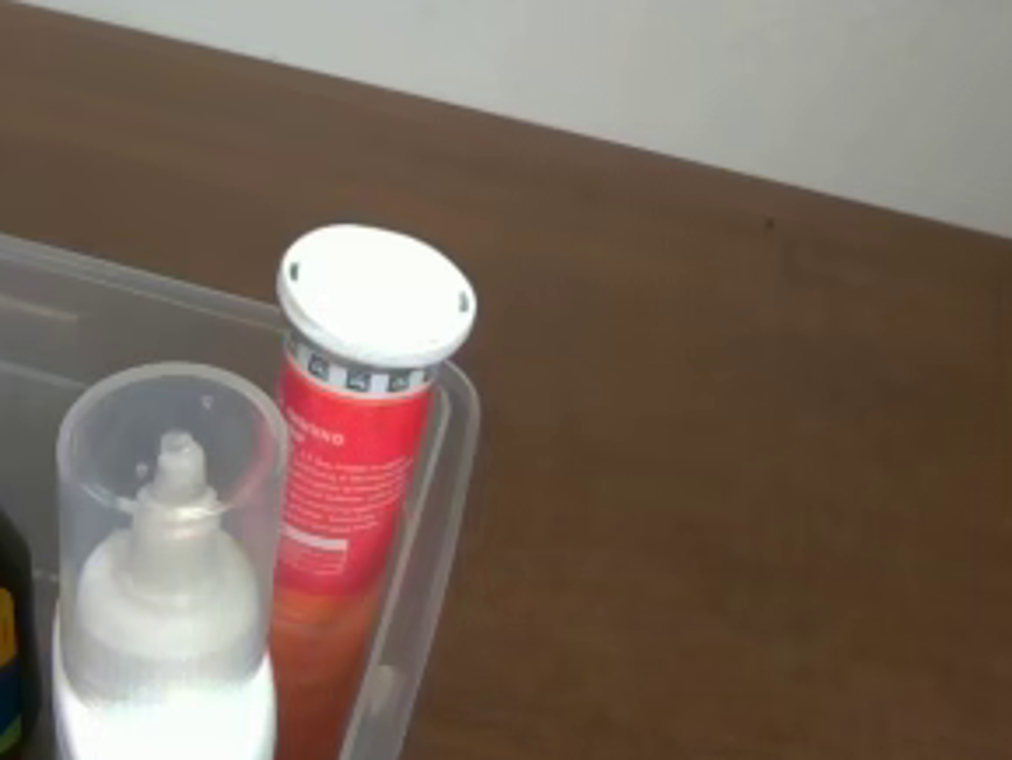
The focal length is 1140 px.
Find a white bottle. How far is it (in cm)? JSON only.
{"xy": [166, 716], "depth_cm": 16.6}
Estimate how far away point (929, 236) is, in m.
0.61
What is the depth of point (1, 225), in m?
0.44
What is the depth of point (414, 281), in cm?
19.9
